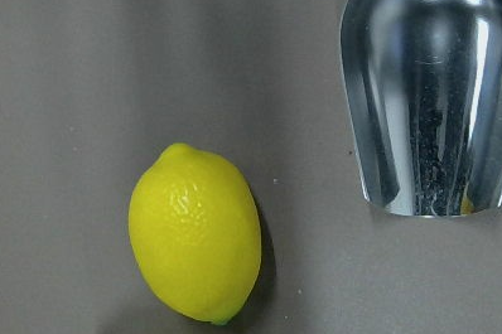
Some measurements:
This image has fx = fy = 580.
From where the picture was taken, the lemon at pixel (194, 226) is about 0.276m away.
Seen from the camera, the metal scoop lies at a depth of 0.284m.
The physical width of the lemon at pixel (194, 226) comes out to 0.069m.
